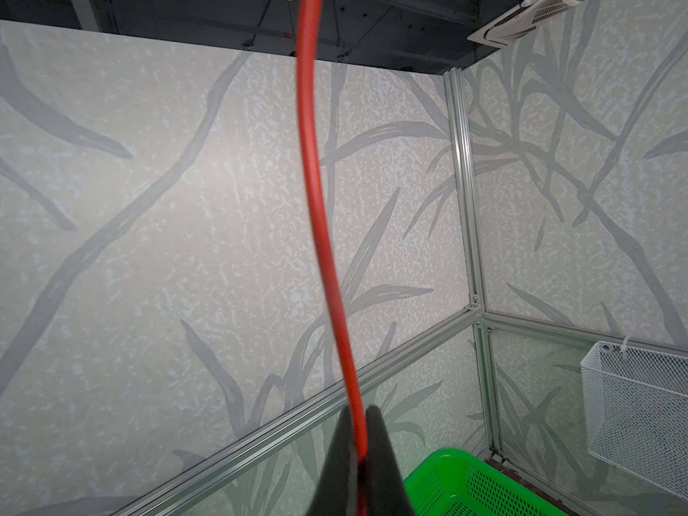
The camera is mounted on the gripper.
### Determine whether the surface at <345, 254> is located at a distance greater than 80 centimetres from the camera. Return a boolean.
False

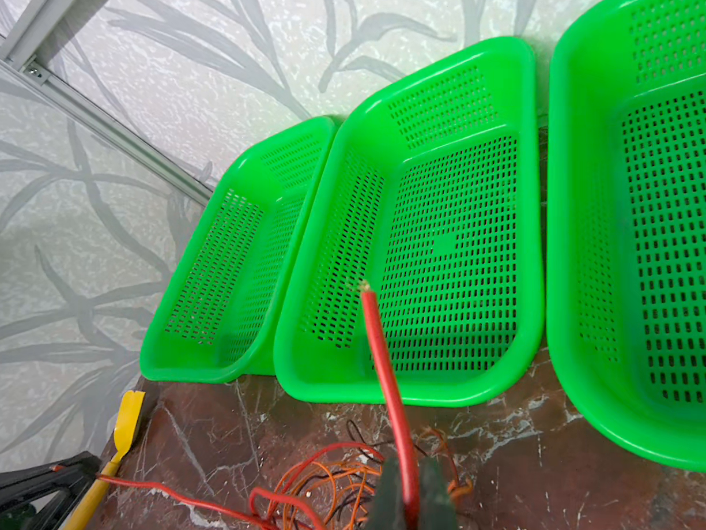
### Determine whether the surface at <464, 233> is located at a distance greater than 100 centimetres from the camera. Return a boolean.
False

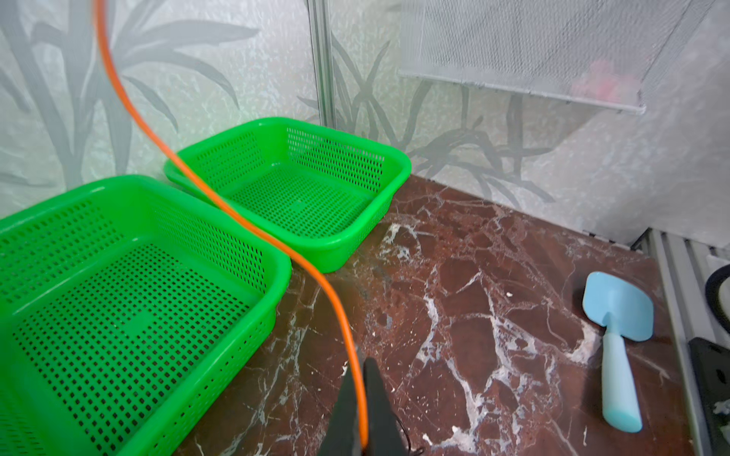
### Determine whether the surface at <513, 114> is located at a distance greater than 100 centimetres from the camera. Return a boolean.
False

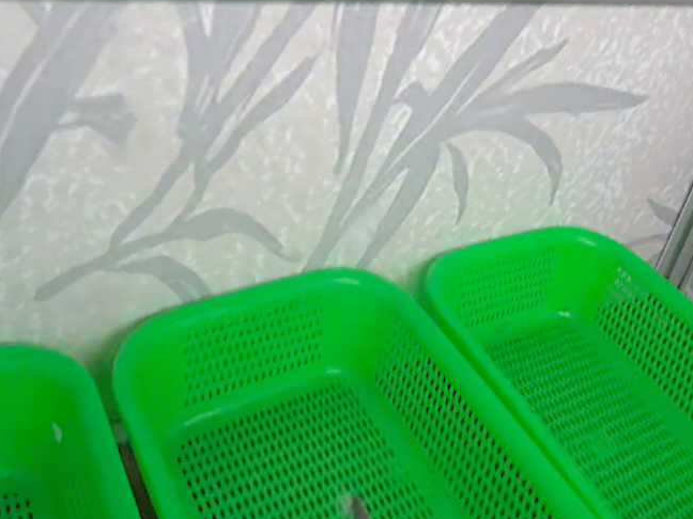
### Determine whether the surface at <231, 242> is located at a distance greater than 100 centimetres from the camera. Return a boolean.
False

